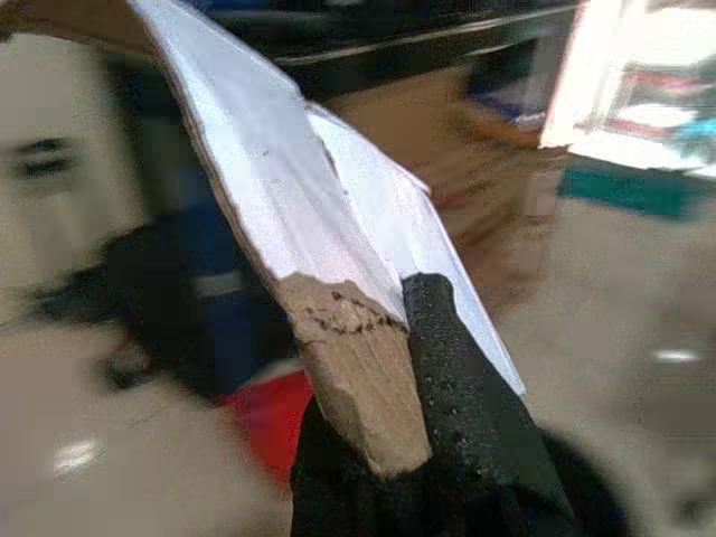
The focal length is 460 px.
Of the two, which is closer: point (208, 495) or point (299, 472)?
point (299, 472)

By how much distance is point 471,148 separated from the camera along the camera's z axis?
99.6 cm

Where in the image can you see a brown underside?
(359, 379)

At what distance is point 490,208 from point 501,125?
18.5 cm

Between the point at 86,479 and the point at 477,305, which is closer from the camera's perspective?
the point at 477,305

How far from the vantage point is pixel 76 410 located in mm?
925

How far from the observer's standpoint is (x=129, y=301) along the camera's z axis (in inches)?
37.10

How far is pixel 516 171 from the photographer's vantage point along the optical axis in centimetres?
90.5

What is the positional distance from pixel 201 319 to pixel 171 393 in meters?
0.230

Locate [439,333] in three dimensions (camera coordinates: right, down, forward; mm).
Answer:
(12, 10, 70)

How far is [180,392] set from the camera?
37.97 inches

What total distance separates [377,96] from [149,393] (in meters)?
0.781

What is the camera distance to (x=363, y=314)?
6.6cm

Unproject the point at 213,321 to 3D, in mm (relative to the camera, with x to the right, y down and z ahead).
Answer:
(-273, 101, 828)

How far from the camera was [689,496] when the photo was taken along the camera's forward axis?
0.813 m

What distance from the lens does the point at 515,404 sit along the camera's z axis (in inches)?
2.49

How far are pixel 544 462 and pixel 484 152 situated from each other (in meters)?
0.986

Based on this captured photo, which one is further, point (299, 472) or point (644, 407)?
point (644, 407)
